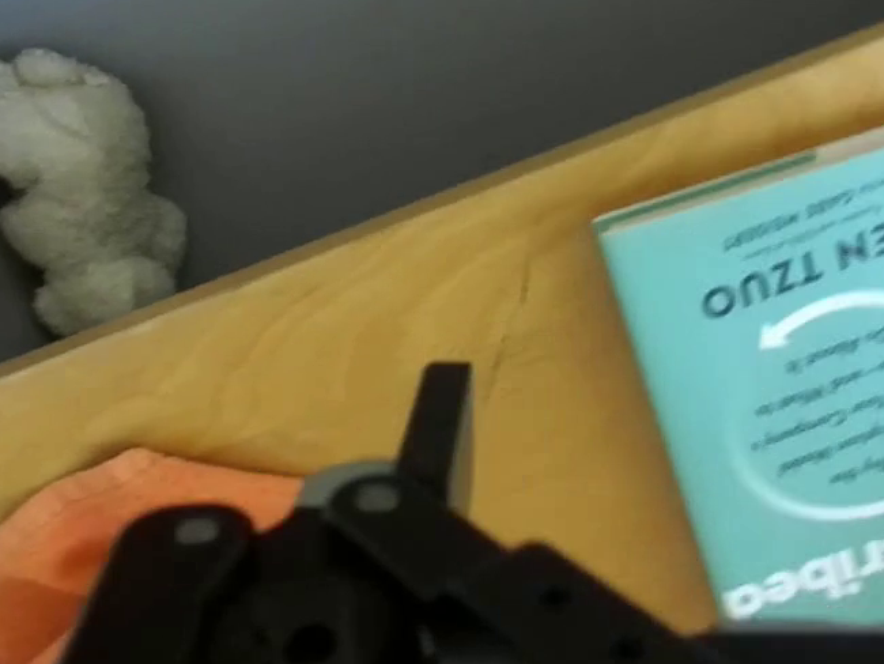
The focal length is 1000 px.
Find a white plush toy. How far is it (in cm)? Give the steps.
Location: (76, 189)
Edge pixels: (11, 200), (149, 139)
Size in the image = √((149 - 11)² + (200 - 139)²) = 151 px
Real size ≈ 8.7 cm
Distance = focal length · real size / size in the image = 1000 · 8.7 / 151 = 57.6 cm
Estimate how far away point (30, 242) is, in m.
0.58
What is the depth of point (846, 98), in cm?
40.8
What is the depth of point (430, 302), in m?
0.43
